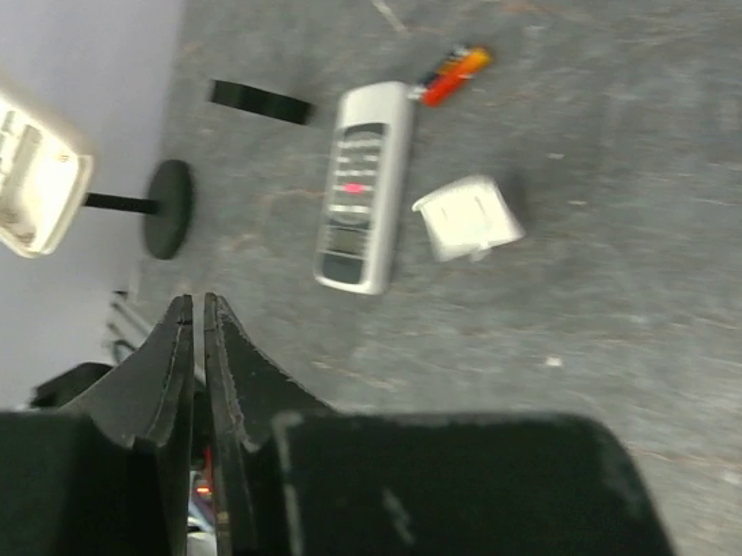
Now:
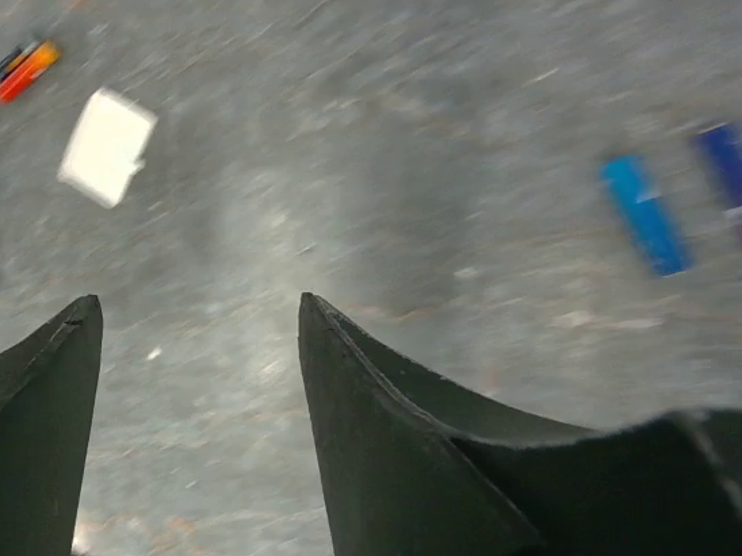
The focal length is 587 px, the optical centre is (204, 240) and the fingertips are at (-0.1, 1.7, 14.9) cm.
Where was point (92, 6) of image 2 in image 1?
[532, 7]
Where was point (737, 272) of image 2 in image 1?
out of view
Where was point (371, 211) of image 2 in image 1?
out of view
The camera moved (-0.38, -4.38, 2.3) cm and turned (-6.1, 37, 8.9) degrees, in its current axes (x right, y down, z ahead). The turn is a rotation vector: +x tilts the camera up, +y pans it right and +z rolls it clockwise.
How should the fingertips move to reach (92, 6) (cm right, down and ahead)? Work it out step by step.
In image 1: (532, 7)
Lens distortion: small
Without the rotation = (532, 7) rotated by (6.1, -37, -8.9) degrees = (88, -57)
Shift in y = -57 - 6 = -63 px
Pixels from centre = -57 - 240 = -297 px
Depth = (focal length × move down - pixels from centre × move ahead) / shift = (587 × (-4.38) - (-297) × 2.3) / (-63) = (-2571.06 - (-683.1)) / (-63) = -1887.96 / (-63) = 30.0 cm
Right of the camera = (x - centre x) × depth / focal length = (92 - 204) × 30.0 / 587 = -5.7 cm
Down from the camera = (y - centre y) × depth / focal length = (6 - 240) × 30.0 / 587 = -12.0 cm
Offset = (right, down, depth) - fingertips = (-5.7, -12.0, 30.0) - (-0.1, 1.7, 14.9) = (-5.6, -13.7, 15.1) cm
Is that point where the fingertips would close? no
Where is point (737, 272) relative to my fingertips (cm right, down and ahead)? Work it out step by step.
In image 1: out of view, so can't triangulate
Estimated depth ≈ 19.3 cm
Right of the camera ≈ 17.7 cm
Down from the camera ≈ 1.1 cm
Offset = (right, down, depth) - fingertips = (17.7, 1.1, 19.3) - (-0.1, 1.7, 14.9) = (17.8, -0.6, 4.4) cm
Is that point where the fingertips would close? no
